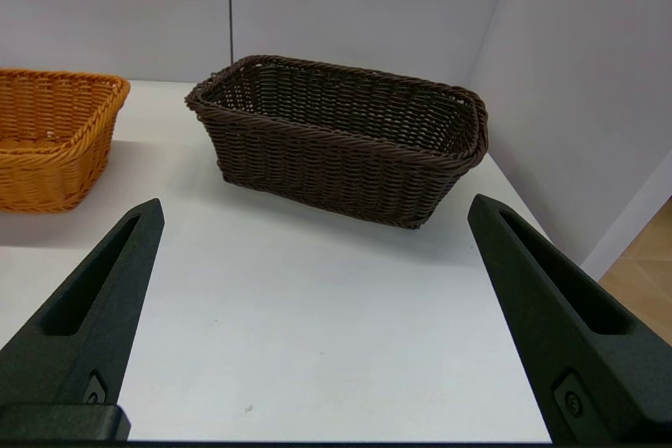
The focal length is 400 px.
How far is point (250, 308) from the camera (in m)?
0.325
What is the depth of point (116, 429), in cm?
5.9
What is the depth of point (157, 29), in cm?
64.5
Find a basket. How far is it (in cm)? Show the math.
Pixel: (356, 140)
Edges: (194, 111), (475, 165)
Size in pixels = sqrt((475 - 194)^2 + (165 - 111)^2) = 286 px
Real size: about 25.7 cm
Distance = focal length * real size / size in pixels = 400 * 25.7 / 286 = 35.9 cm
